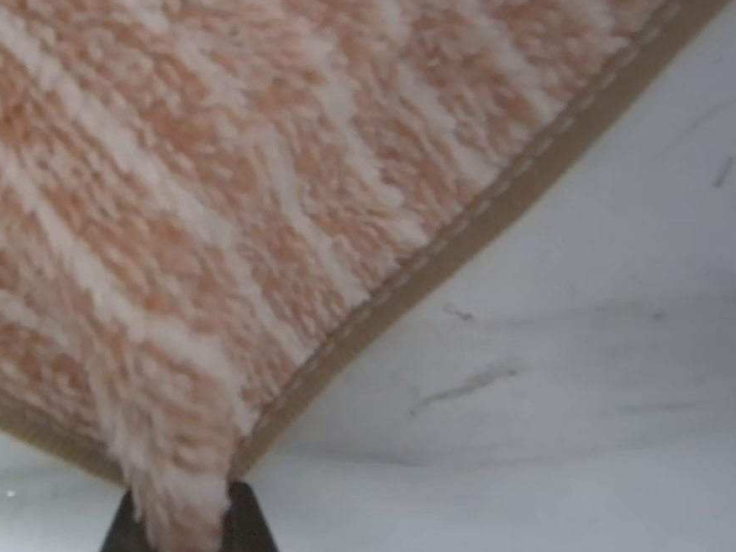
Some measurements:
Query: For my depth test, please say which of the white marbled bench located at (714, 386) and the spot at (587, 171) is the farther object.
Result: the white marbled bench located at (714, 386)
Query: Is the spot at (403, 453) nearer the camera than the square dishcloth located at (103, 38), or is it the reverse?
Result: the square dishcloth located at (103, 38)
Query: Which is the more distant of the spot at (668, 211) and the spot at (12, 50)?
Result: the spot at (668, 211)
Query: Distance of the spot at (652, 384) from the lens?
Result: 12.8 centimeters
Query: Quick check: how far is the white marbled bench located at (714, 386) from the spot at (668, 211)?
Result: 3.6 centimeters
Query: Depth check: is the spot at (166, 479) in front of the spot at (349, 476) from the camera's point of view?
Result: yes
Query: Estimate the true distance between the spot at (166, 479) and the square dishcloth located at (103, 38).
Result: 6.2 centimeters
